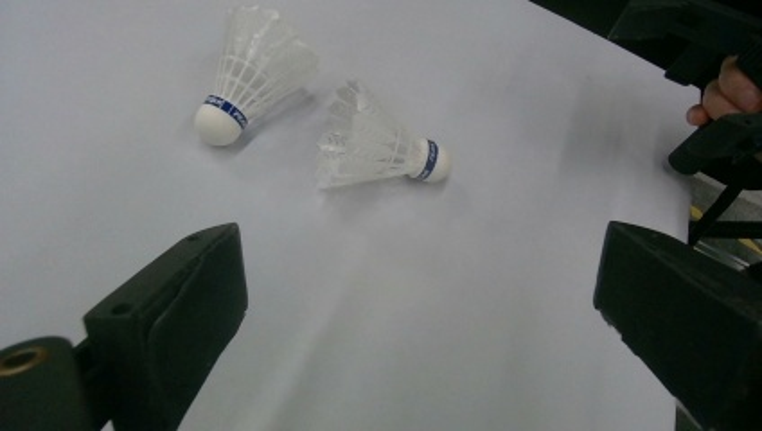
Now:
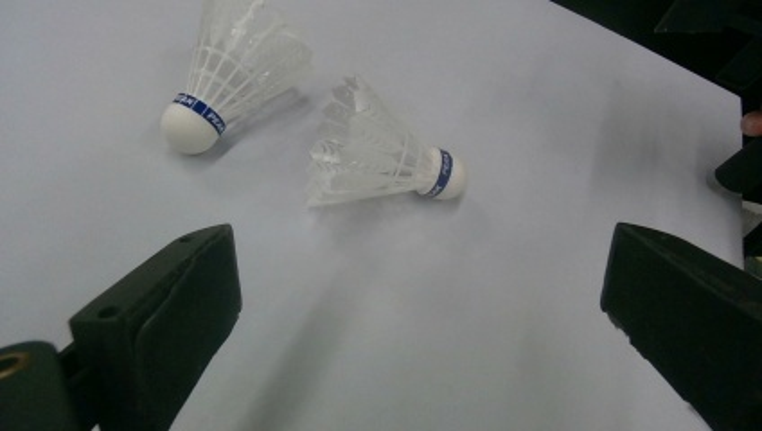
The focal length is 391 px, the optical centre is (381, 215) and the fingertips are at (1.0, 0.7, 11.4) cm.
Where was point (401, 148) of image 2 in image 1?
[395, 139]
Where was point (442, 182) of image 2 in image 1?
[429, 167]
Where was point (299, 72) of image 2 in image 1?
[307, 75]
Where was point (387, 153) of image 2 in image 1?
[383, 144]
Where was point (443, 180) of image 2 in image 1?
[430, 165]
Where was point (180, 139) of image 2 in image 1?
[210, 133]
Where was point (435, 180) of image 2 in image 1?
[423, 165]
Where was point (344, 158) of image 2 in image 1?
[347, 149]
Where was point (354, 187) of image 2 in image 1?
[356, 172]
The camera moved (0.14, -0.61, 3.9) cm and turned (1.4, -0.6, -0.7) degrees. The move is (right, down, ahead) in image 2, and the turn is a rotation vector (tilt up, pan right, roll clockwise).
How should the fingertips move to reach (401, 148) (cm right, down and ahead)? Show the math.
In image 1: (395, 139)
Lens distortion: small
Corrected for the turn = (395, 139) rotated by (-1.4, 0.6, 0.7) degrees = (400, 149)
Parallax in x = 400 - 401 = -1 px, too small to triangulate
Depth by eye ~ 17.9 cm
Right of the camera = (x - centre x) * depth / focal length = (401 - 381) * 17.9 / 391 = 0.9 cm
Down from the camera = (y - centre y) * depth / focal length = (148 - 215) * 17.9 / 391 = -3.1 cm
From the fingertips = (right, down, depth) - fingertips = (0.9, -3.1, 17.9) - (1.0, 0.7, 11.4) = (-0.1, -3.8, 6.5) cm
Between the fingers? no
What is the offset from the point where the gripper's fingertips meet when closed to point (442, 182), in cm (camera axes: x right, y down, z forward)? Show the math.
In image 1: (429, 167)
Lens distortion: small
Corrected for the turn = (429, 167) rotated by (-1.4, 0.6, 0.7) degrees = (434, 177)
Parallax in x = 434 - 442 = -8 px, too small to triangulate
Depth by eye ~ 19.7 cm
Right of the camera = (x - centre x) * depth / focal length = (442 - 381) * 19.7 / 391 = 3.1 cm
Down from the camera = (y - centre y) * depth / focal length = (182 - 215) * 19.7 / 391 = -1.7 cm
From the fingertips = (right, down, depth) - fingertips = (3.1, -1.7, 19.7) - (1.0, 0.7, 11.4) = (2.1, -2.4, 8.3) cm
Between the fingers? no
